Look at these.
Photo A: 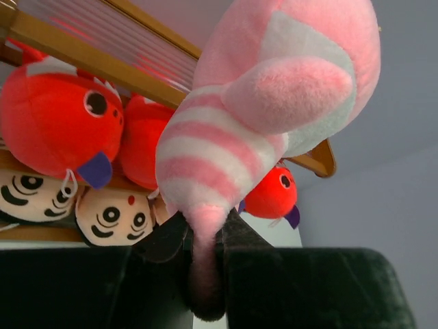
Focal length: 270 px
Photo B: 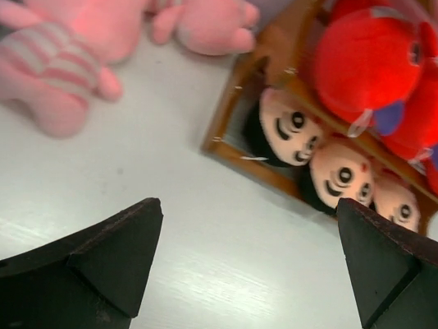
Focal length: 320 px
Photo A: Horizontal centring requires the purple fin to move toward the right.
